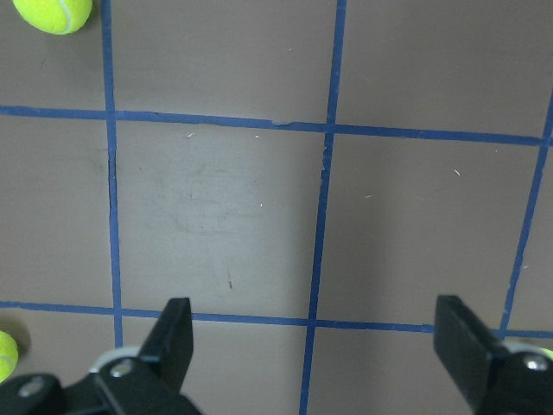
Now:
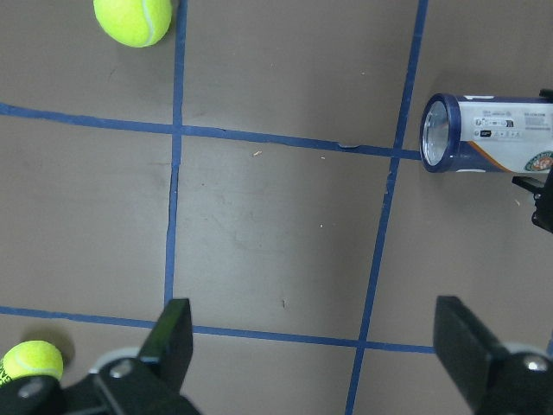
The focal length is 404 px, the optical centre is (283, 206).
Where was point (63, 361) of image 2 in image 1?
[18, 349]
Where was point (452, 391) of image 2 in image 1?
[407, 367]
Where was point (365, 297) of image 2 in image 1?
[311, 275]
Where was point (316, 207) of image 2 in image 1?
[254, 186]
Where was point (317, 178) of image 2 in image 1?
[253, 157]
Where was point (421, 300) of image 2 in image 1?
[368, 276]
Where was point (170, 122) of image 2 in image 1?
[103, 108]
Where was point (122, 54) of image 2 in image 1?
[50, 42]
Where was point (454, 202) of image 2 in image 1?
[392, 176]
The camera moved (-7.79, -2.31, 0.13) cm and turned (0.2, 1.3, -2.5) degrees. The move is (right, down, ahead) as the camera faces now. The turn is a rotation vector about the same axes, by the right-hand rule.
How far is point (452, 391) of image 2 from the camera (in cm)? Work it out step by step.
Match in image 1: (407, 367)
Lens distortion: small
Corrected for the turn = (407, 367) rotated by (-0.2, -1.3, 2.5) degrees = (390, 373)
Disparity in x = 390 - 452 = -62 px
Pixels from centre = 390 - 283 = 107 px
Depth = (focal length · move right - pixels from centre · move ahead) / disparity = (404 · (-7.79) - 107 · 0.13) / (-62) = (-3147.16 - 13.91) / (-62) = -3161.07 / (-62) = 51.0 cm
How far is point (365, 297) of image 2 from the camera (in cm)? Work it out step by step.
Match in image 1: (311, 275)
Lens distortion: small
Corrected for the turn = (311, 275) rotated by (-0.2, -1.3, 2.5) degrees = (299, 277)
Disparity in x = 299 - 365 = -66 px
Pixels from centre = 299 - 283 = 16 px
Depth = (focal length · move right - pixels from centre · move ahead) / disparity = (404 · (-7.79) - 16 · 0.13) / (-66) = (-3147.16 - 2.08) / (-66) = -3149.24 / (-66) = 47.7 cm
